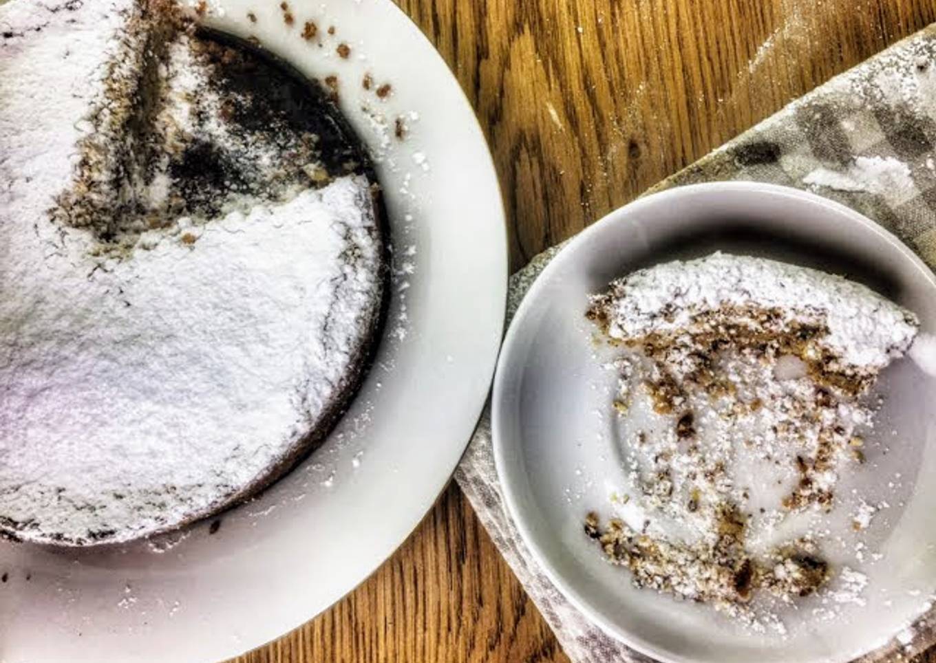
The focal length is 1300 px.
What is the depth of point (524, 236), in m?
0.470
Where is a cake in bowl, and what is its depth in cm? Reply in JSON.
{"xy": [741, 424], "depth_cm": 45.1}
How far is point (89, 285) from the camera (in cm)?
43.0
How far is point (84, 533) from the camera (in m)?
0.427
